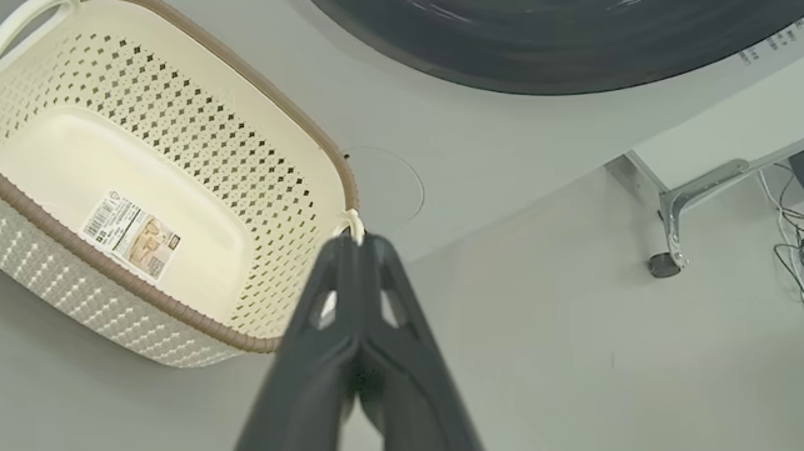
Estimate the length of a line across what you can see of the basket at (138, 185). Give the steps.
True size ~ 24.4 cm
Endpoints: (54, 305), (231, 54)
Size in the image = sqrt((231 - 54)**2 + (305 - 54)**2) = 307 px
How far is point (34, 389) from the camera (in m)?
0.447
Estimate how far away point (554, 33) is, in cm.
45.4
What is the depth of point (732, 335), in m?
1.389
